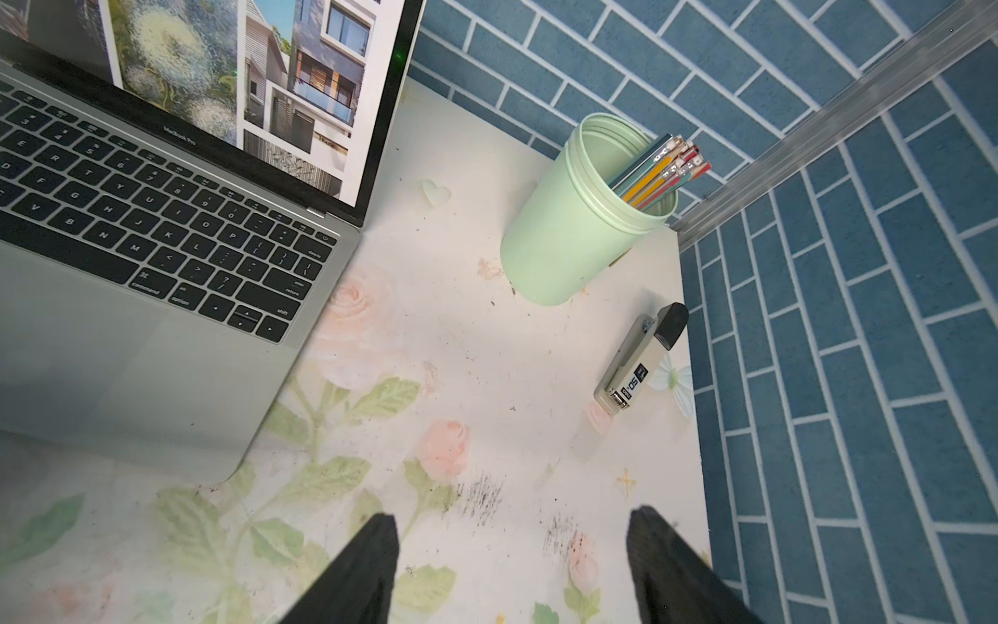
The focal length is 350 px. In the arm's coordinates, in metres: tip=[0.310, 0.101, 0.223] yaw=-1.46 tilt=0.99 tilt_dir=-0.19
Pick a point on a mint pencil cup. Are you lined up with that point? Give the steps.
Mint pencil cup: pixel (573, 228)
Spot straight below the gripper: (392, 515)
Error right in the picture ≈ 0.112 m
Error up in the picture ≈ 0.216 m
Picture right, in the arm's axes = (cos(yaw), sin(yaw)) = (cos(-1.46), sin(-1.46)) = (0.111, -0.994)
Picture up, in the arm's axes = (-sin(yaw), cos(yaw)) = (0.994, 0.111)
Move = error right · picture right + error up · picture up = 0.112 · (0.111, -0.994) + 0.216 · (0.994, 0.111) = (0.227, -0.087) m
New position = tip + move = (0.310, 0.101) + (0.227, -0.087) = (0.537, 0.014) m
Distance to move = √(0.227² + (-0.087)²) = 0.243 m
Lined up (within 0.02 m)? 0.243 ≥ 0.02, so no
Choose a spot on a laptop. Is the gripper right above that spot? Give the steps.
Laptop: pixel (195, 122)
Spot straight below the gripper: (392, 515)
Error right in the picture ≈ -0.201 m
Error up in the picture ≈ 0.265 m
Picture right, in the arm's axes = (cos(yaw), sin(yaw)) = (cos(-1.46), sin(-1.46)) = (0.111, -0.994)
Picture up, in the arm's axes = (-sin(yaw), cos(yaw)) = (0.994, 0.111)
Move = error right · picture right + error up · picture up = -0.201 · (0.111, -0.994) + 0.265 · (0.994, 0.111) = (0.241, 0.229) m
New position = tip + move = (0.310, 0.101) + (0.241, 0.229) = (0.551, 0.330) m
Distance to move = √(0.241² + 0.229²) = 0.332 m
Lined up (within 0.02 m)? 0.332 ≥ 0.02, so no
